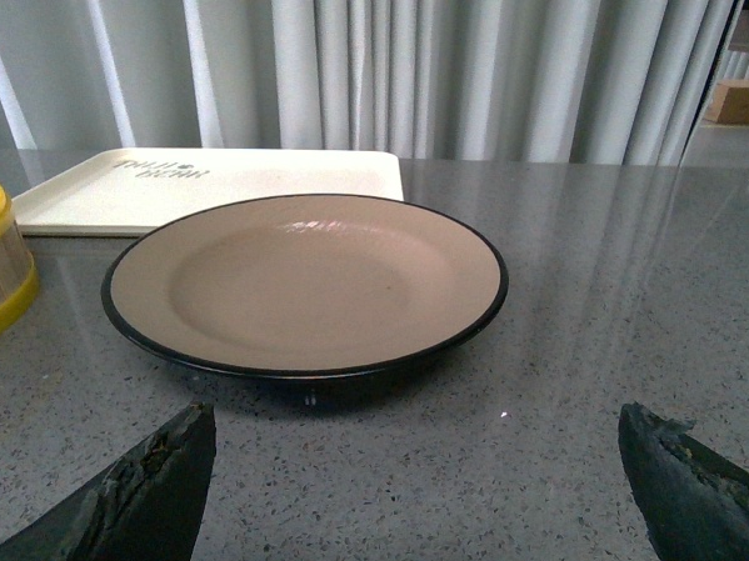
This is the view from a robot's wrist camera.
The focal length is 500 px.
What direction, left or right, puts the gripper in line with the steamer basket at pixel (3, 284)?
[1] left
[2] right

[1] left

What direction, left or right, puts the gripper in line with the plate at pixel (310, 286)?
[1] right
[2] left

[2] left

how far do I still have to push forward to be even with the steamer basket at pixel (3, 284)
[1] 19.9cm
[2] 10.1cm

[1] 19.9cm

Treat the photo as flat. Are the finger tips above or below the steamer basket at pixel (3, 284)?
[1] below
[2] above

[1] below

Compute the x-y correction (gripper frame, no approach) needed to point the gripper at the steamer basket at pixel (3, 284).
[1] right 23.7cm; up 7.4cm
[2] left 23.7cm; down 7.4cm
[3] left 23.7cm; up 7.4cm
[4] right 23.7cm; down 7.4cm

[2] left 23.7cm; down 7.4cm

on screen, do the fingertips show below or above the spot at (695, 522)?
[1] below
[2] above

[2] above

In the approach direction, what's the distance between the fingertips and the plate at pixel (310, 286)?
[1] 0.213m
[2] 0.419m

[1] 0.213m

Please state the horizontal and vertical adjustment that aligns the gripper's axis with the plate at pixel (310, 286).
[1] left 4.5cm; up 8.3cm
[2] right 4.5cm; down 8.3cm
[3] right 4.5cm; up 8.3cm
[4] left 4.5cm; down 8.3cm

[4] left 4.5cm; down 8.3cm

